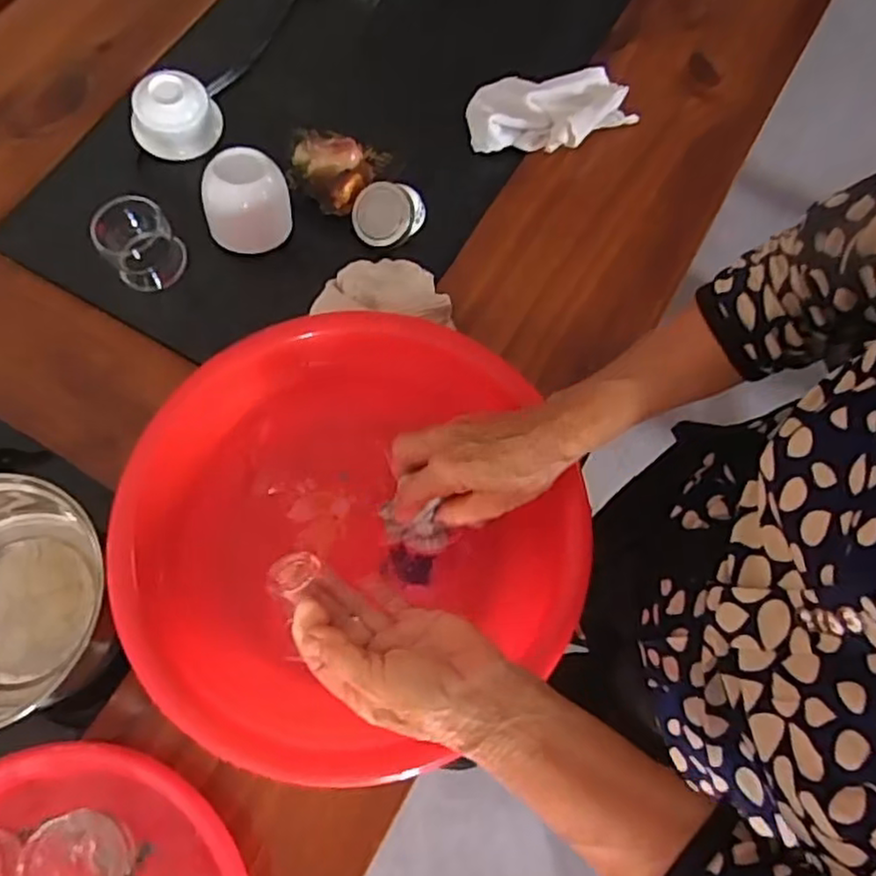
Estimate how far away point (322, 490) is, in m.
0.435
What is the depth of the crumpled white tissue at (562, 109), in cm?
65.6
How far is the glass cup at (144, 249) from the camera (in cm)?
60.0
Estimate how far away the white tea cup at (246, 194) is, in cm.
61.0
